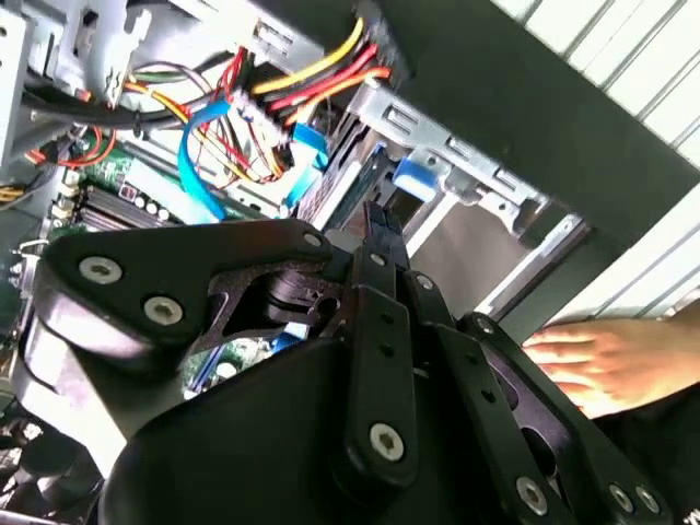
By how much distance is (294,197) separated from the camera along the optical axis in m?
0.26

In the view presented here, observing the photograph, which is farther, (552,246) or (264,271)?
(552,246)

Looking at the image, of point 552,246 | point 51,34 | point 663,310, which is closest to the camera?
point 552,246

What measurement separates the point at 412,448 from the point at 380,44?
0.323 ft

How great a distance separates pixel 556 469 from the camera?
0.09m

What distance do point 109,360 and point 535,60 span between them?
0.14m

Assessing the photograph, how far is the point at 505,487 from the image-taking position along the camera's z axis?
2.61 inches

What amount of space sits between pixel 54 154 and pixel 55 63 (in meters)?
0.06

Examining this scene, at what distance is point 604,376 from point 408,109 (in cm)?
35.9

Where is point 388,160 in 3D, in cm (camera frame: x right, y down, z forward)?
(1.6, -4.0, 17.1)

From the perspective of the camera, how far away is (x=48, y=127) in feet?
0.82

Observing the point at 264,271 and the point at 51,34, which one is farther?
the point at 51,34

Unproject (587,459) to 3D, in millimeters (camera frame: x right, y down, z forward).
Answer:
(48, 40, 87)

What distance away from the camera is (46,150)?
0.26m

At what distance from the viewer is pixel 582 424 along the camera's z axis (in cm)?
9.7

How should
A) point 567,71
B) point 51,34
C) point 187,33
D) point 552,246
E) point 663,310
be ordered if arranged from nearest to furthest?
point 567,71 < point 552,246 < point 51,34 < point 187,33 < point 663,310

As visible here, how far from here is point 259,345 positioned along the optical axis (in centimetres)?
40.6

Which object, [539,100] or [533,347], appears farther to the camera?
[533,347]

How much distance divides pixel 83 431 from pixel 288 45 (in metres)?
0.11

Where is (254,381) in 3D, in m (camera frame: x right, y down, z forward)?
(-0.016, 0.020, 0.072)

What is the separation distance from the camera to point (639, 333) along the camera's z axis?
0.39 meters

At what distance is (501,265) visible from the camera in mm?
220

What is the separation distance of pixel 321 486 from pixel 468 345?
0.05 meters
